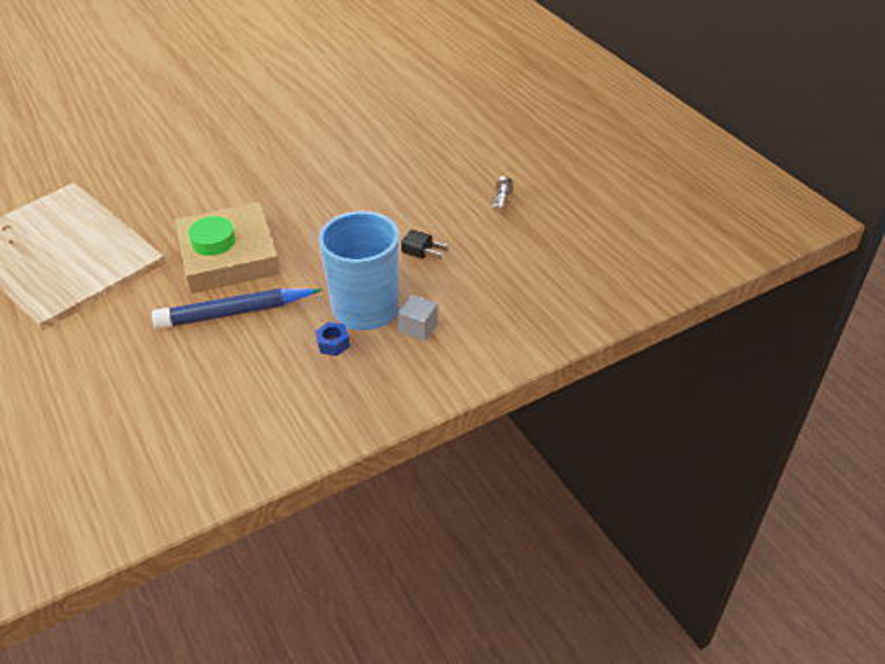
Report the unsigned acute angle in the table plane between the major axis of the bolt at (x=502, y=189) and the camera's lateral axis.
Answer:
About 76 degrees
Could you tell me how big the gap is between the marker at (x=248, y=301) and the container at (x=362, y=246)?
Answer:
About 11 mm
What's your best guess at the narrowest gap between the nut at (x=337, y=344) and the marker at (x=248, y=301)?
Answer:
About 45 mm
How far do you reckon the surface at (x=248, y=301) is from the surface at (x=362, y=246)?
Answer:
About 110 mm
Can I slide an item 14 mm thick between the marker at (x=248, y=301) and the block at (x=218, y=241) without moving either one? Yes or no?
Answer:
Yes
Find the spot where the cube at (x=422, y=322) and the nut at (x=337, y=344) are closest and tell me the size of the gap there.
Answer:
About 44 mm
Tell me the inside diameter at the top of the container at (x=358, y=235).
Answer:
About 59 mm
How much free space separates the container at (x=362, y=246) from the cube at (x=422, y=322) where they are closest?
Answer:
About 12 mm
